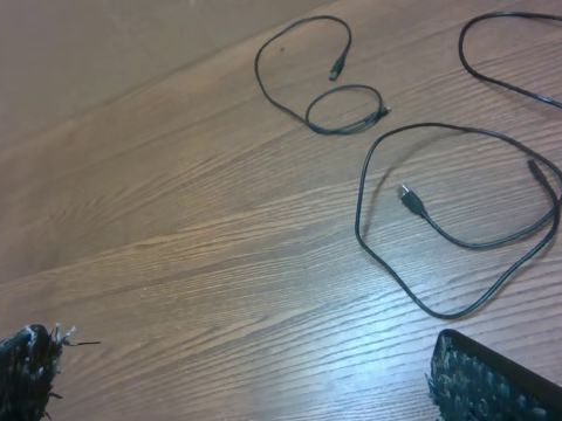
extra depth of point (110,103) over point (77,33) (cm): 13.3
depth order point (132,301) vs point (42,149) - farther: point (42,149)
point (256,36) depth estimate (cm): 73.6
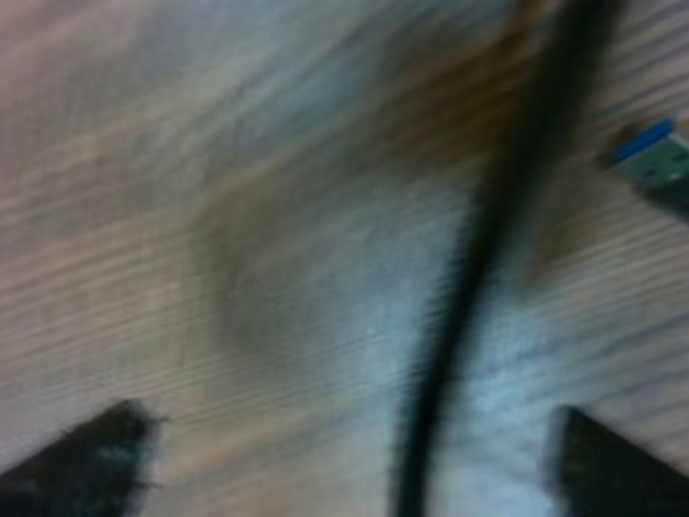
depth order point (129,275) vs point (570,190) - farther: point (129,275)
point (530,249) depth estimate (cm): 11.1
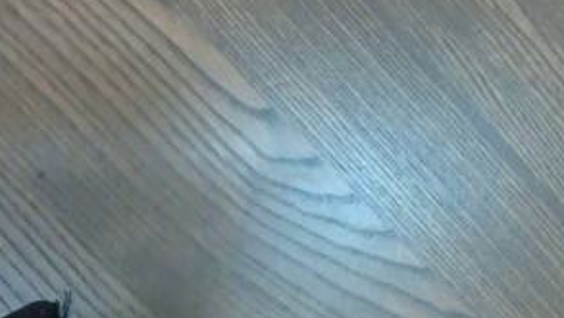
point (534,224) depth estimate (cm): 37.9
